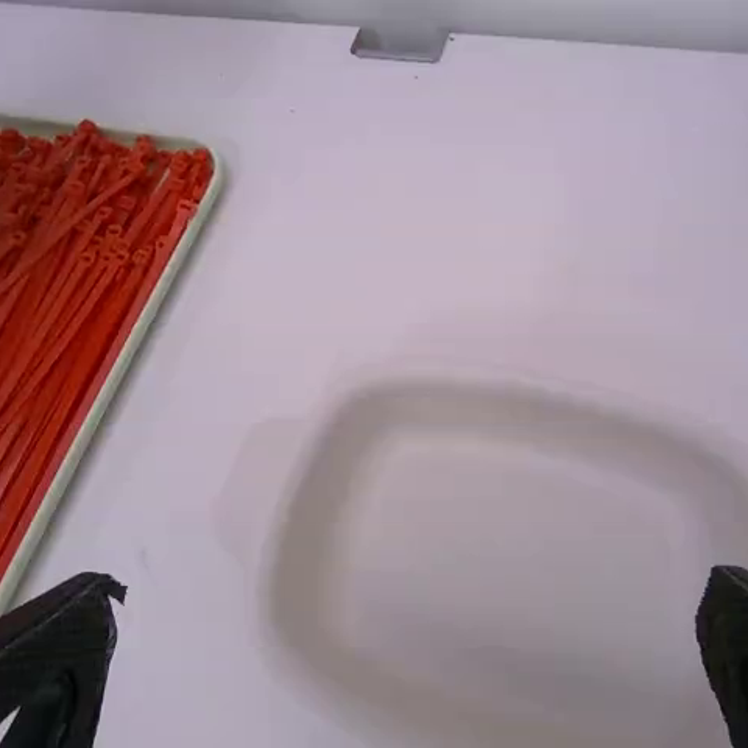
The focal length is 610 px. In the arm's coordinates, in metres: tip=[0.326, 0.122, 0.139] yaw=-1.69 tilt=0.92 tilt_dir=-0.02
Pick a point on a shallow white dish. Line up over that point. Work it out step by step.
Shallow white dish: at (515, 532)
Going straight down, the gripper lands at: (467, 655)
Gap right in the image: about 0.023 m
Gap up in the image: about 0.049 m
Image right, in the arm's axes = (cos(yaw), sin(yaw)) = (cos(-1.69), sin(-1.69)) = (-0.119, -0.993)
Image up, in the arm's axes = (-sin(yaw), cos(yaw)) = (0.993, -0.119)
Move = gap right * image right + gap up * image up = 0.023 * (-0.119, -0.993) + 0.049 * (0.993, -0.119) = (0.046, -0.029) m
Target = tip + move = (0.326, 0.122) + (0.046, -0.029) = (0.372, 0.093) m
Distance to move = sqrt(0.046^2 + (-0.029)^2) = 0.054 m
Lined up before moving (within 0.02 m)? 0.054 >= 0.02, so no
